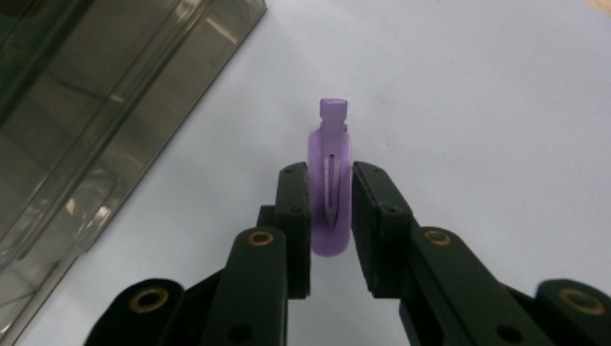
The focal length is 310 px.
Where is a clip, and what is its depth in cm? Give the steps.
Position in the image: (329, 173)
Endpoints: (329, 100), (329, 255)
Apparent span = 255 - 100 = 155 px
True span ~ 5.0 cm
Depth = focal length * true span / apparent span = 310 * 5.0 / 155 = 10.0 cm
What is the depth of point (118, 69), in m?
0.10
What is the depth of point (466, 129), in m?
0.13
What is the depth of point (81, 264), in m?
0.14
